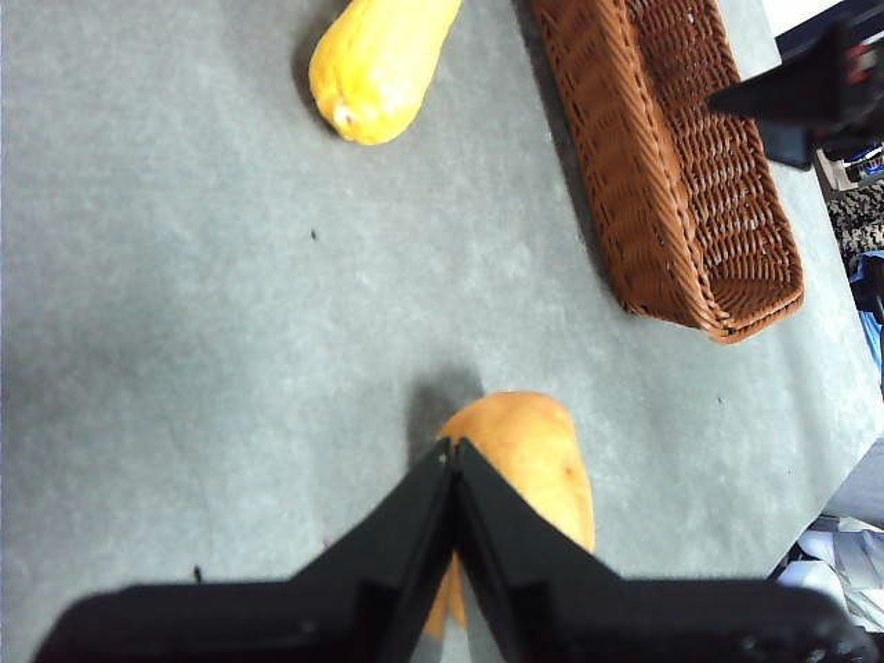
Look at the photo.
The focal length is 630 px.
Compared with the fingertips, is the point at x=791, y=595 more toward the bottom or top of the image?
Bottom

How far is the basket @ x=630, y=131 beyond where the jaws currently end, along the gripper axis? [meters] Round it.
Roughly 0.26 m

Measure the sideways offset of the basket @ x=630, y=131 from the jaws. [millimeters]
102 mm to the right

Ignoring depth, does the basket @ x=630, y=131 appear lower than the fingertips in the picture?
No

